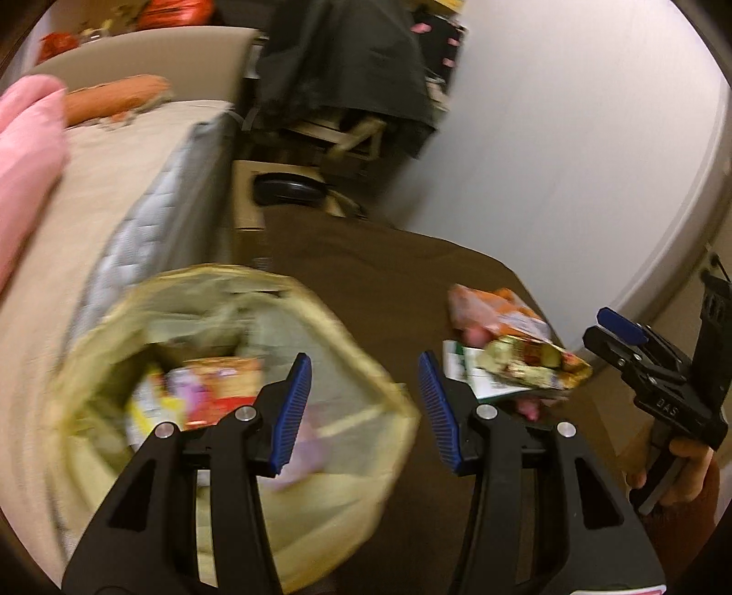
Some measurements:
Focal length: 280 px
Is the spot at pixel (245,282) farther from the camera than the spot at pixel (536,191), or is it the other way around? the spot at pixel (536,191)
Between the spot at pixel (261,119) and the spot at pixel (470,266), what's the distance? 35.9 inches
the camera and the spot at pixel (261,119) less than 20 inches apart? (Y/N) N
Which is more close to camera, the spot at pixel (448,368) or the spot at pixel (470,266)? the spot at pixel (448,368)
What's the distance to the spot at pixel (355,206) from the camera position? 54.8 inches
